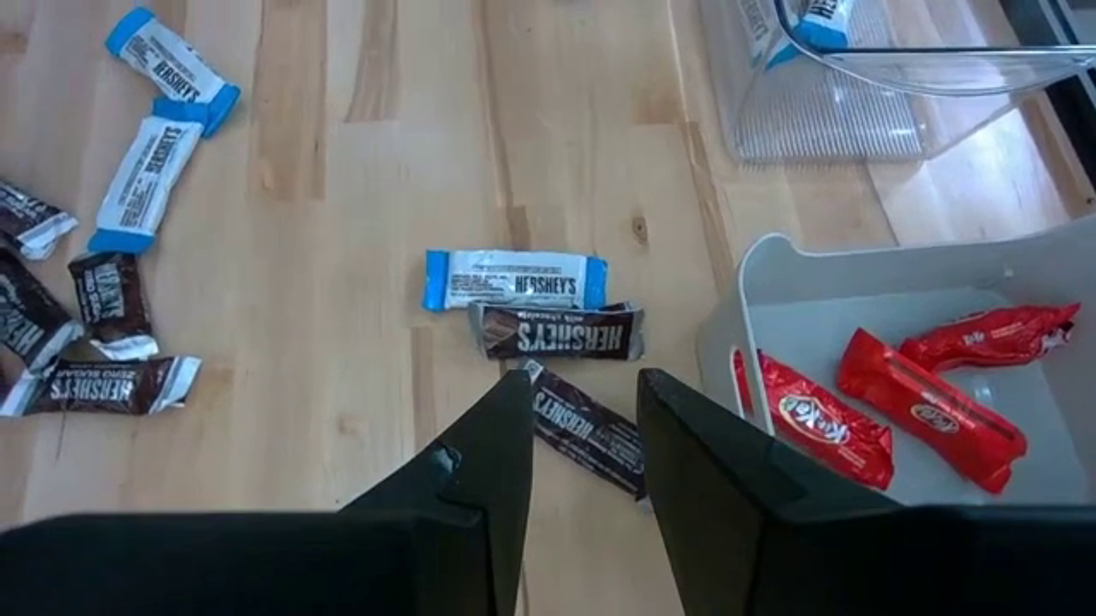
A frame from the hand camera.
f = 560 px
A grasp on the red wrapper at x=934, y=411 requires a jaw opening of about 2.9 centimeters.
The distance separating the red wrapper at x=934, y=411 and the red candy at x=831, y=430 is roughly 4.8 centimeters.
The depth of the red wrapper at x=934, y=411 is 25.4 centimeters.
